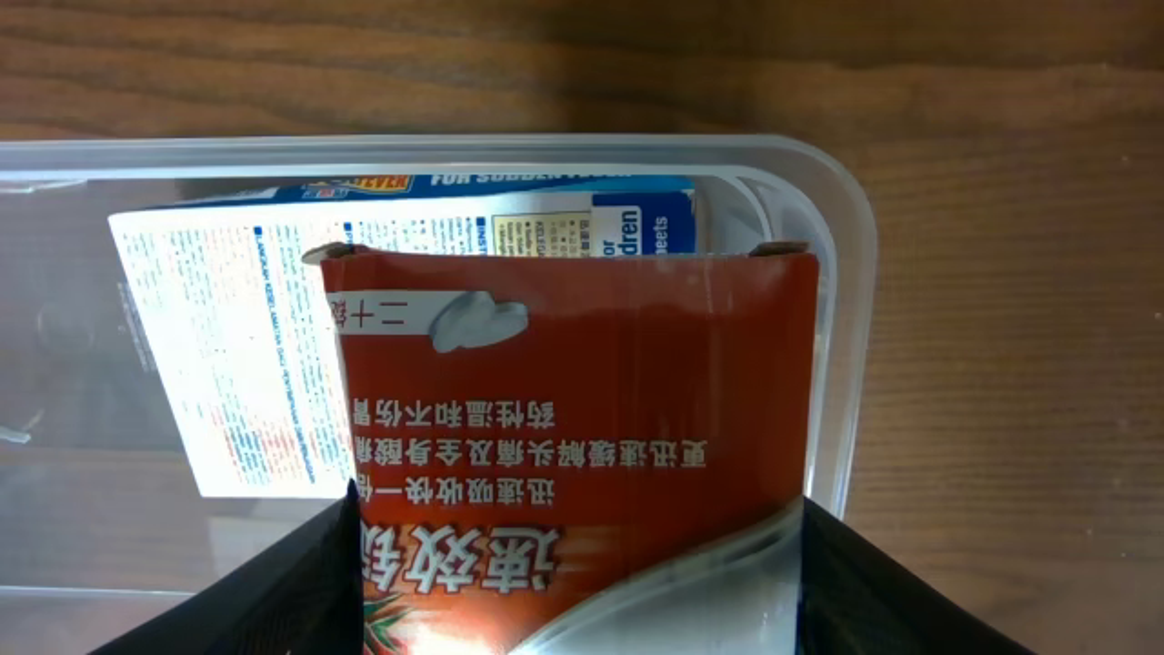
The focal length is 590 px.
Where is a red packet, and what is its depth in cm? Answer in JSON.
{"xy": [579, 388], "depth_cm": 7.6}
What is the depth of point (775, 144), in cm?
18.5
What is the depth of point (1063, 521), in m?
0.223
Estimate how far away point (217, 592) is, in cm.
6.3
